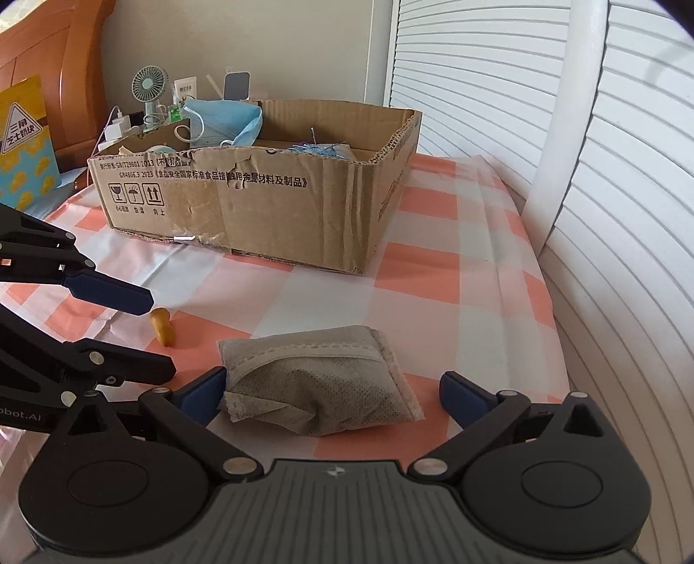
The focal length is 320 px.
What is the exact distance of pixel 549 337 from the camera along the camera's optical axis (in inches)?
6.90

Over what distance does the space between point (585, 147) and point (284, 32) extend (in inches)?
35.78

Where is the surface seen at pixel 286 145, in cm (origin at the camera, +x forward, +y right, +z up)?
(38.9, -6.5, 19.9)

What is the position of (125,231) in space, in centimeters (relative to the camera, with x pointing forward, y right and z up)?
(25.1, -19.5, 6.2)

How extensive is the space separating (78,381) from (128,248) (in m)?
0.186

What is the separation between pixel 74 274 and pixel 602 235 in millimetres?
387

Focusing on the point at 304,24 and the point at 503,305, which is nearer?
the point at 503,305

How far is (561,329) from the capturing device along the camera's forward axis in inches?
10.81

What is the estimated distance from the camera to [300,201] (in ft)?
0.592

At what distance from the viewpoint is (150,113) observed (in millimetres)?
657

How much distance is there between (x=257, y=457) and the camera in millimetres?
121

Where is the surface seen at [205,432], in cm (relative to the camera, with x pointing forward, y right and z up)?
(6.7, -3.0, -3.2)

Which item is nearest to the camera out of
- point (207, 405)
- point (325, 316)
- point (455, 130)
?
point (207, 405)

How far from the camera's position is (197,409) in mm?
102

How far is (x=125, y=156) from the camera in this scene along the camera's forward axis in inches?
7.57

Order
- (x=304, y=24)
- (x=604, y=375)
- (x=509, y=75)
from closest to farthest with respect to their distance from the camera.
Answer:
(x=604, y=375) < (x=509, y=75) < (x=304, y=24)

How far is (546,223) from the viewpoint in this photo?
28.3 cm

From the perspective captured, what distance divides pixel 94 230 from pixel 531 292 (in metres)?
0.405

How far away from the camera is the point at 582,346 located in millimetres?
243

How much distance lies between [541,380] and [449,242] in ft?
0.440

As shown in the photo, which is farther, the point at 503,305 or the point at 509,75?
the point at 509,75

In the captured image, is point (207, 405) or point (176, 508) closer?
point (176, 508)

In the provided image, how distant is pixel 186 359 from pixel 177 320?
33 mm
